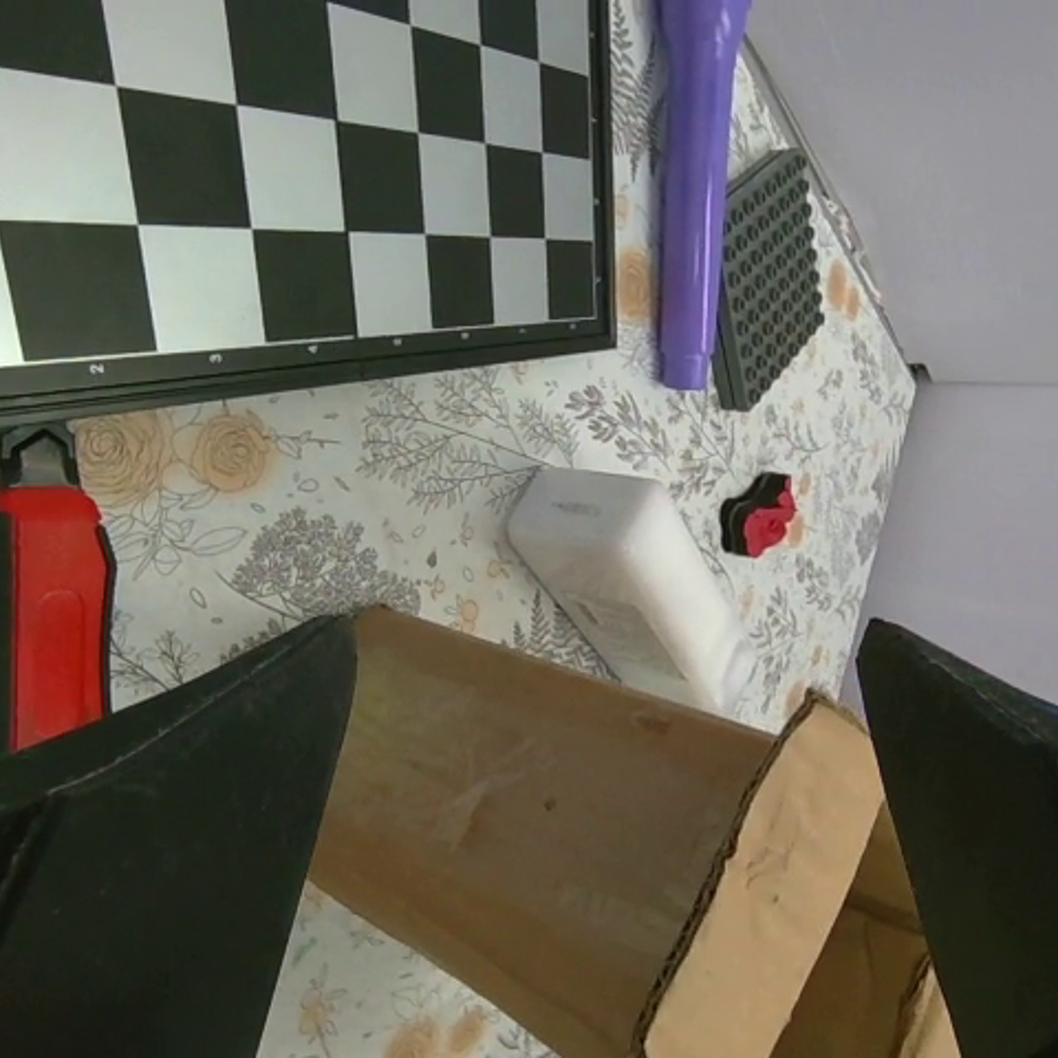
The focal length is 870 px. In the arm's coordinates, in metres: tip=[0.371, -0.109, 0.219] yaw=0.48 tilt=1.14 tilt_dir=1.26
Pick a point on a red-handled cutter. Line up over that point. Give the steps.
Red-handled cutter: pixel (47, 556)
Spot straight below the gripper: (85, 536)
Gap right in the picture ≈ -0.010 m
Gap up in the picture ≈ -0.004 m
Picture right, in the arm's axes = (cos(yaw), sin(yaw)) = (cos(0.48), sin(0.48)) = (0.887, 0.462)
Picture up, in the arm's axes = (-sin(yaw), cos(yaw)) = (-0.462, 0.887)
Move = gap right × picture right + gap up × picture up = -0.010 × (0.887, 0.462) + (-0.004) × (-0.462, 0.887) = (-0.007, -0.008) m
Target = tip + move = (0.371, -0.109) + (-0.007, -0.008) = (0.364, -0.117) m
Distance to move = √((-0.007)² + (-0.008)²) = 0.011 m
Lined up before the move (within 0.02 m)? 0.011 < 0.02, so yes
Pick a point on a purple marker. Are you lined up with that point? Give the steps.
Purple marker: pixel (693, 225)
Spot straight below the gripper: (85, 536)
Gap right in the picture ≈ 0.313 m
Gap up in the picture ≈ 0.127 m
Picture right, in the arm's axes = (cos(yaw), sin(yaw)) = (cos(0.48), sin(0.48)) = (0.887, 0.462)
Picture up, in the arm's axes = (-sin(yaw), cos(yaw)) = (-0.462, 0.887)
Move = gap right × picture right + gap up × picture up = 0.313 × (0.887, 0.462) + 0.127 × (-0.462, 0.887) = (0.219, 0.257) m
Target = tip + move = (0.371, -0.109) + (0.219, 0.257) = (0.590, 0.148) m
Distance to move = √(0.219² + 0.257²) = 0.338 m
Lined up (within 0.02 m)? 0.338 ≥ 0.02, so no
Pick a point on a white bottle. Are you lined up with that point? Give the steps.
White bottle: pixel (605, 541)
Spot straight below the gripper: (85, 536)
Gap right in the picture ≈ 0.190 m
Gap up in the picture ≈ -0.025 m
Picture right, in the arm's axes = (cos(yaw), sin(yaw)) = (cos(0.48), sin(0.48)) = (0.887, 0.462)
Picture up, in the arm's axes = (-sin(yaw), cos(yaw)) = (-0.462, 0.887)
Move = gap right × picture right + gap up × picture up = 0.190 × (0.887, 0.462) + (-0.025) × (-0.462, 0.887) = (0.180, 0.066) m
Target = tip + move = (0.371, -0.109) + (0.180, 0.066) = (0.551, -0.043) m
Distance to move = √(0.180² + 0.066²) = 0.192 m
Lined up (within 0.02 m)? 0.192 ≥ 0.02, so no
